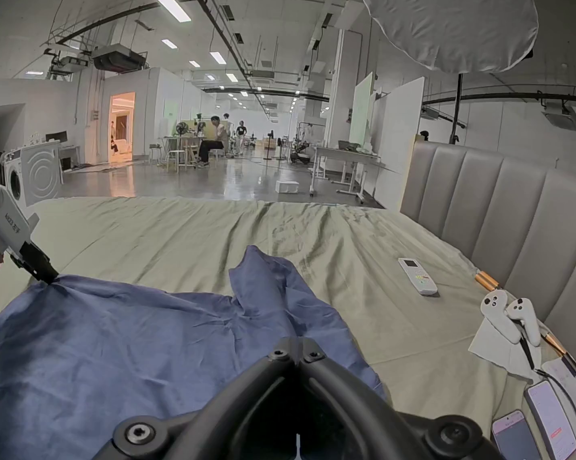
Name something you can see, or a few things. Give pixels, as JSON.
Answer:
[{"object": "padded grey headboard", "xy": [539, 225]}]

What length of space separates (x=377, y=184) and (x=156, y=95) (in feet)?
21.75

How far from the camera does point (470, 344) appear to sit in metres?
0.27

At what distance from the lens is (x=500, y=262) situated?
0.44 metres

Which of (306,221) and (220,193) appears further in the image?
(220,193)

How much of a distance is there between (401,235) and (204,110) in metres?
7.51

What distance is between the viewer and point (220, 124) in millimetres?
4911

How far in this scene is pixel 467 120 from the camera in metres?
6.16

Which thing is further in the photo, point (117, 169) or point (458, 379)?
point (117, 169)

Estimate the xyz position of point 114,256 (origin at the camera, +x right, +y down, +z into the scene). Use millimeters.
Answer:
(-393, 54, 419)

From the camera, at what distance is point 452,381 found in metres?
0.21

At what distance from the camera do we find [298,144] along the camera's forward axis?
6727mm

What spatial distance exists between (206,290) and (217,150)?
5219mm

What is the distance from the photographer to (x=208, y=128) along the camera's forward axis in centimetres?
507.4

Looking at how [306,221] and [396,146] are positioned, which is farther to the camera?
[396,146]

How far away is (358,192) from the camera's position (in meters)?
3.74

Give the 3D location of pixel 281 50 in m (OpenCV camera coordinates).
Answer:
(-0.269, -5.891, 6.019)

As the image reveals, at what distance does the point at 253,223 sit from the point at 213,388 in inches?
19.83
